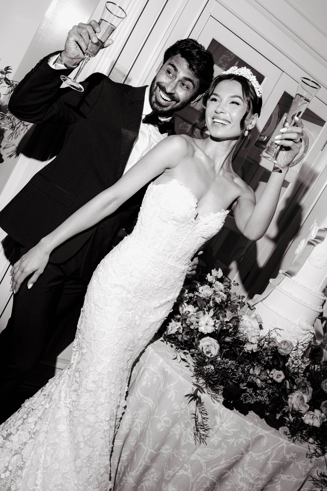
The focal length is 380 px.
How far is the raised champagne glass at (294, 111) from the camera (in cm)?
108.0
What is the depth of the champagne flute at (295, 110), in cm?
108.0
